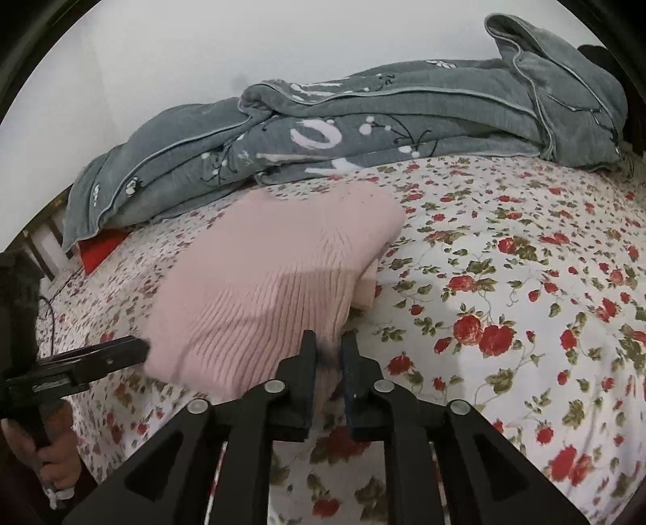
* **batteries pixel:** Batteries not visible.
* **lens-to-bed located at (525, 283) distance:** 0.133m.
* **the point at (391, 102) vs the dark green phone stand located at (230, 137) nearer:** No dark green phone stand in this image.
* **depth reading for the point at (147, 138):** 0.470m.
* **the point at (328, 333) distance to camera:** 0.122m.
